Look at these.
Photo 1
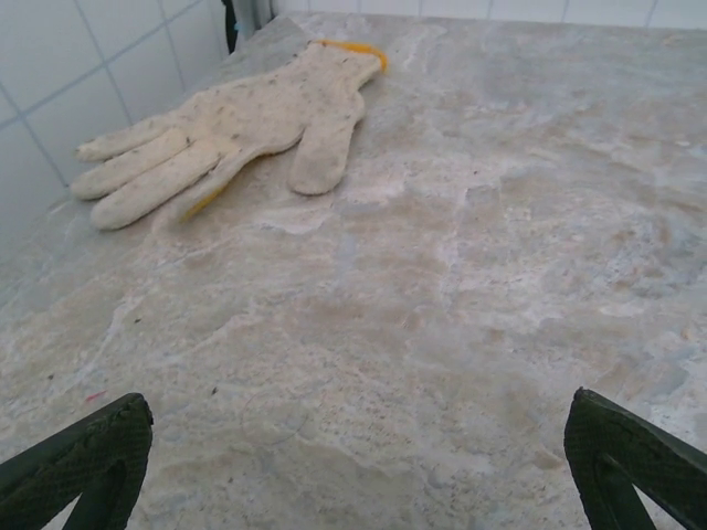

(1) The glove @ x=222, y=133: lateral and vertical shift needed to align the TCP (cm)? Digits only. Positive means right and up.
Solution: [-8.6, 2.1]
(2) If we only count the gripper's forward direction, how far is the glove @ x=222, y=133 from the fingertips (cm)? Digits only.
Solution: 21.8
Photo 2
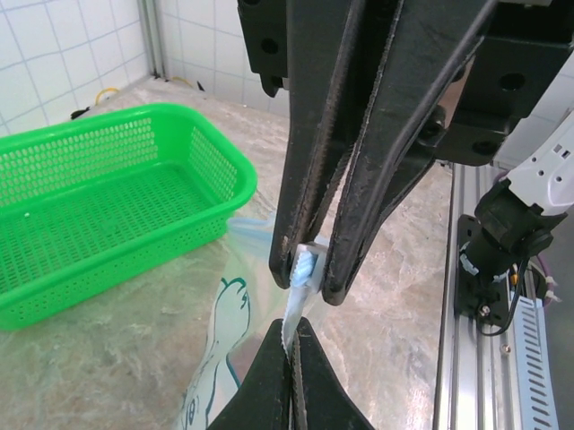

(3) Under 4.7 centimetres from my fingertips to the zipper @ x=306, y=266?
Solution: yes
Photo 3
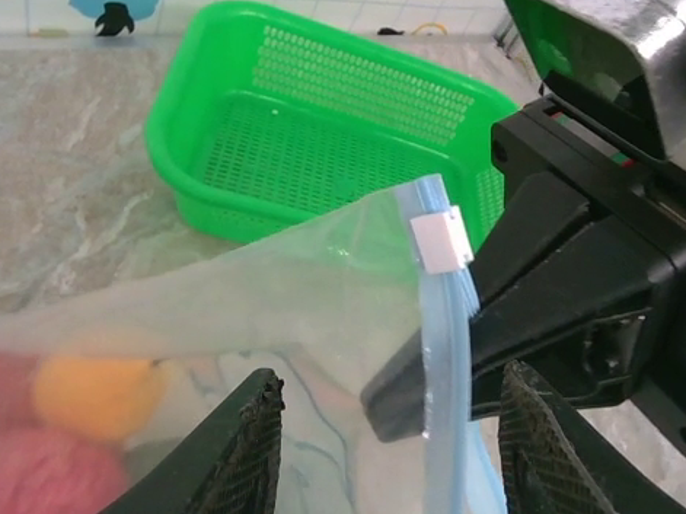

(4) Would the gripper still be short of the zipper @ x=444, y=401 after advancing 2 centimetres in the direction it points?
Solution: yes
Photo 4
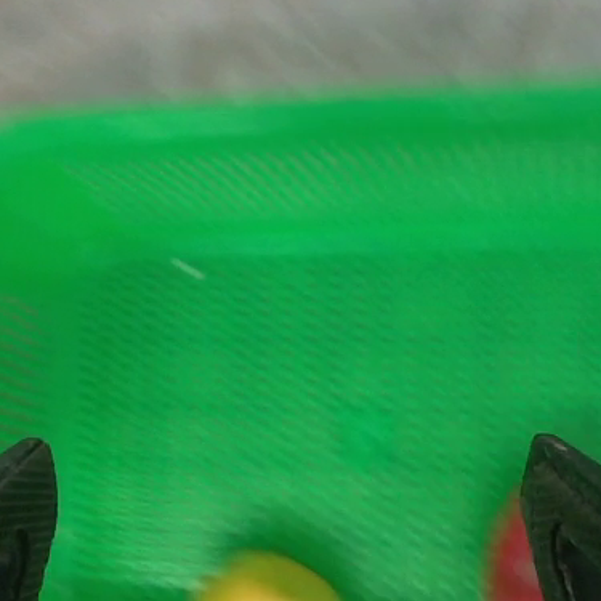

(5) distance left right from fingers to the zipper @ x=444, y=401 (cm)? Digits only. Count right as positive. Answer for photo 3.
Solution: 1.3
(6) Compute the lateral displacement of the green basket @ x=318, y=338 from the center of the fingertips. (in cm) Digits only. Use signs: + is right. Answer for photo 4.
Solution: 1.7
